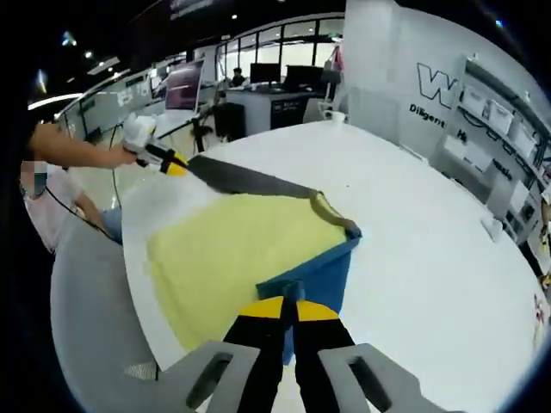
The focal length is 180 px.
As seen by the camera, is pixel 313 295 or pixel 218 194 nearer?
pixel 313 295

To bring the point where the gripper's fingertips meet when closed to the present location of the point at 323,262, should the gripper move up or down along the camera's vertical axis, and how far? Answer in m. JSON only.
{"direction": "down", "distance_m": 0.026}

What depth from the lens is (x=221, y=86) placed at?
12.229 ft

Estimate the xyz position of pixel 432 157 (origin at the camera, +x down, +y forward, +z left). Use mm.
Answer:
(-756, 1730, -1931)

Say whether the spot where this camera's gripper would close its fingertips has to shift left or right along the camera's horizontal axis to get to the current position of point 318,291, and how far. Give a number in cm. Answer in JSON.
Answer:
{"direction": "right", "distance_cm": 4.1}

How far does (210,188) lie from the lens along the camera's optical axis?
456 mm

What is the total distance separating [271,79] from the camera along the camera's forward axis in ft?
7.593

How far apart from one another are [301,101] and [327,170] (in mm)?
2016

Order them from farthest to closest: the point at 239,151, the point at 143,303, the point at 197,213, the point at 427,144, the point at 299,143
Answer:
1. the point at 427,144
2. the point at 299,143
3. the point at 239,151
4. the point at 197,213
5. the point at 143,303

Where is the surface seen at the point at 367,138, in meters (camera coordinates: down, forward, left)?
(-0.390, 0.807, -0.416)

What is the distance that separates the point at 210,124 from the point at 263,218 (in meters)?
3.570

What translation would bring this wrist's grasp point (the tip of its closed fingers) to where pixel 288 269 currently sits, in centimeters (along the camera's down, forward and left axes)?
(3.8, 17.5, 0.6)

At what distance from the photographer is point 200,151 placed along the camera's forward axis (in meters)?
0.829

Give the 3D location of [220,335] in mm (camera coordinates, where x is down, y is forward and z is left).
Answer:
(179, 214, 96)

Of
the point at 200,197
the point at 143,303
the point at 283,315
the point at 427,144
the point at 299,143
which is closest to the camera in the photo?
the point at 283,315

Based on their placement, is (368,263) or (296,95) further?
(296,95)

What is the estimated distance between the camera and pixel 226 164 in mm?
541

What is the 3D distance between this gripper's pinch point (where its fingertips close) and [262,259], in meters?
0.196

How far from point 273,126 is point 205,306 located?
88.82 inches

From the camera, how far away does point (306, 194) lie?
0.449 metres

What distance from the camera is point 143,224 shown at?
0.353m

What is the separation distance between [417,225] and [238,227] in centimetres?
45.3

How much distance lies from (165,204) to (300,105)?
224.0 centimetres

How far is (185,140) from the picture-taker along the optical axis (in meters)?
2.488

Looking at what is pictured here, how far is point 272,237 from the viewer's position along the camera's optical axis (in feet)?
1.147

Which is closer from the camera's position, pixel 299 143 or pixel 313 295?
pixel 313 295

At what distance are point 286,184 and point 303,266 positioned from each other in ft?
0.794
